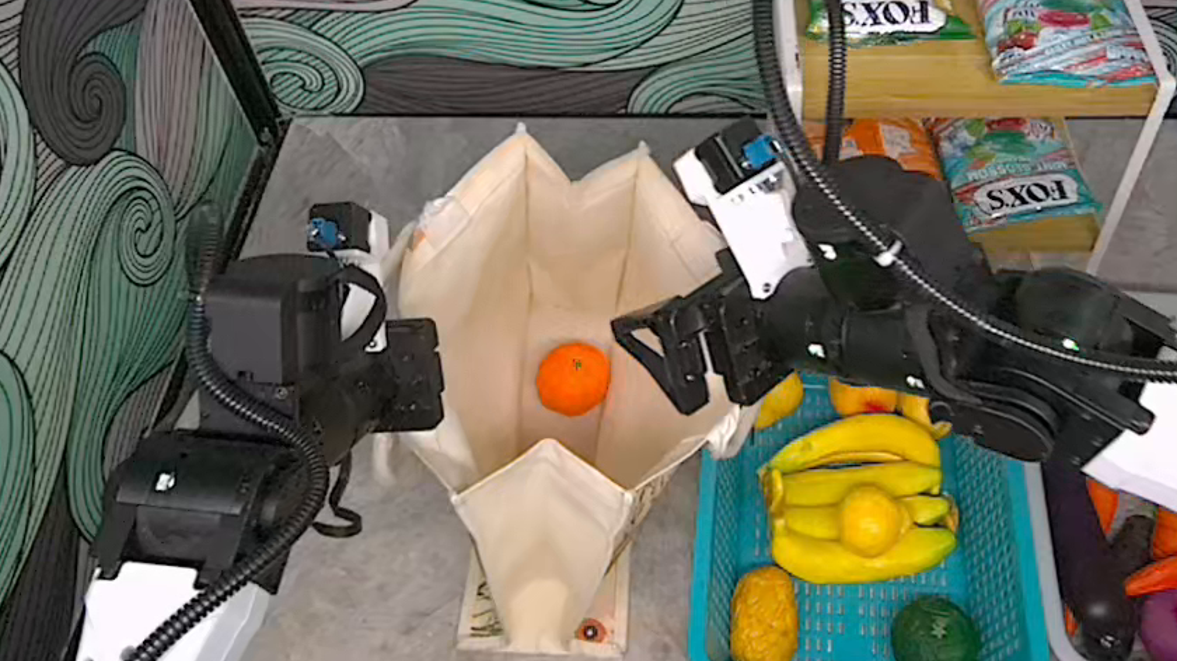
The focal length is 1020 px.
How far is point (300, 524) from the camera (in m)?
0.467
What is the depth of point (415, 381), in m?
0.637
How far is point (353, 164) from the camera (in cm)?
119.8
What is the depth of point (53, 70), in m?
0.881
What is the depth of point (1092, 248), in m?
0.908
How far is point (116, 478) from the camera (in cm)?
46.8
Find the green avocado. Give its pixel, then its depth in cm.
(935, 642), 79.2 cm
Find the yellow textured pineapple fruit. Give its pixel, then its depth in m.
(764, 612), 0.812 m
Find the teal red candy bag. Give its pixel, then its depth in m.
(1060, 20), 0.790 m
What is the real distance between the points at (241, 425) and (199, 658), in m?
0.116
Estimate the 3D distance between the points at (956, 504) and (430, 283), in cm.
48.9
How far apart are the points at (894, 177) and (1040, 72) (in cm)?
36.0
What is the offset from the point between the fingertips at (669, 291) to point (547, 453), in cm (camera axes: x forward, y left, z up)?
1.0, 7.9, -10.5
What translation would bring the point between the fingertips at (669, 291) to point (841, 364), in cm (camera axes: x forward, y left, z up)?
-12.4, -9.3, -2.7
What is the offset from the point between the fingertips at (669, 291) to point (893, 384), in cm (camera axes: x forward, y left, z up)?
-14.2, -11.7, -3.4
